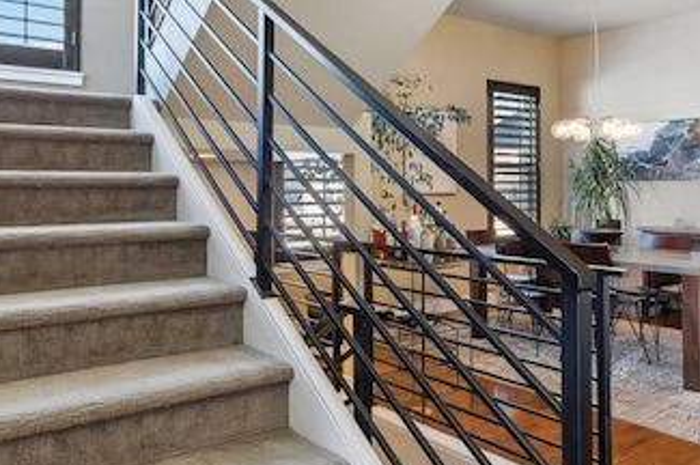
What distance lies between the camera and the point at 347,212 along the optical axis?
16.1 feet

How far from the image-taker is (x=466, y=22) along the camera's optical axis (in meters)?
6.53

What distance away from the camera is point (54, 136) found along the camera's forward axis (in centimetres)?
222

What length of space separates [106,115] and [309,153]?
2.26 meters

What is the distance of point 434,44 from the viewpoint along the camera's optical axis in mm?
6270

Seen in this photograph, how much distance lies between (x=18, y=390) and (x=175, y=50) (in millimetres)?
1766

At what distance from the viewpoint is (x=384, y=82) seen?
146 inches

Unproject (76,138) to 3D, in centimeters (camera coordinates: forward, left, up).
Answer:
(227, 94, 33)

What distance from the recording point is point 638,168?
6.72 m

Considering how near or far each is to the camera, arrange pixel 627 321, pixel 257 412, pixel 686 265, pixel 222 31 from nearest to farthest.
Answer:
pixel 257 412, pixel 222 31, pixel 686 265, pixel 627 321

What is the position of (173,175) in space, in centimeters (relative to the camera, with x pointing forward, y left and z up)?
(225, 60, 20)

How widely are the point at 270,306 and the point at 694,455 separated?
87.8 inches

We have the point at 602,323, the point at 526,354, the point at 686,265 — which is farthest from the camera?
the point at 526,354

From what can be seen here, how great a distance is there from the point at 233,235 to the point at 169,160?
1.69ft

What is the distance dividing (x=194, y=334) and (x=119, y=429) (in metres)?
0.39

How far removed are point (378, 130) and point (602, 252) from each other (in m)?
1.97

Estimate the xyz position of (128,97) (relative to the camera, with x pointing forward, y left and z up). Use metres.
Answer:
(2.61, 0.88, 0.54)

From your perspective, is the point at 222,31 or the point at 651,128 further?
the point at 651,128

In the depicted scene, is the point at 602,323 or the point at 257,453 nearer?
the point at 257,453

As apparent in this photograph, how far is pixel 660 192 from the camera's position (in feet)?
21.8

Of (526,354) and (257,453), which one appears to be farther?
(526,354)

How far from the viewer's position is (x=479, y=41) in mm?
6663

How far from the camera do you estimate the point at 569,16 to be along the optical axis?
646 centimetres
